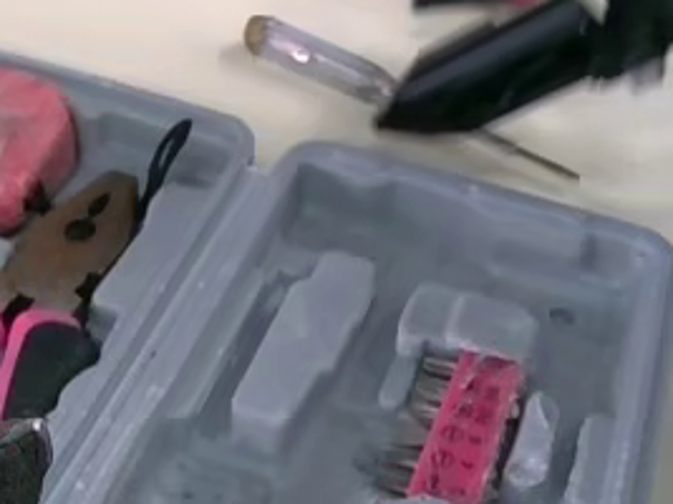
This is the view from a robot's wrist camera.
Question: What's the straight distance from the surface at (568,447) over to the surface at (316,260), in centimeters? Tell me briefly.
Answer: Just about 8.6 centimeters.

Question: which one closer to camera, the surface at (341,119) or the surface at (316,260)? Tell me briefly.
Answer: It's the surface at (316,260).

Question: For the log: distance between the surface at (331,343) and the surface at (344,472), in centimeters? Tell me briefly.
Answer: Just about 3.5 centimeters.

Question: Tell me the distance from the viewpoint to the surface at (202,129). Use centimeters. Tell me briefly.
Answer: 31.0 centimeters, roughly.

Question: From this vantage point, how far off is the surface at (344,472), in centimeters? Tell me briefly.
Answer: 23.6 centimeters or so.

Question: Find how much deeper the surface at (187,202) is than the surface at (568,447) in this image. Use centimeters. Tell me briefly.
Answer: Something like 4.4 centimeters.

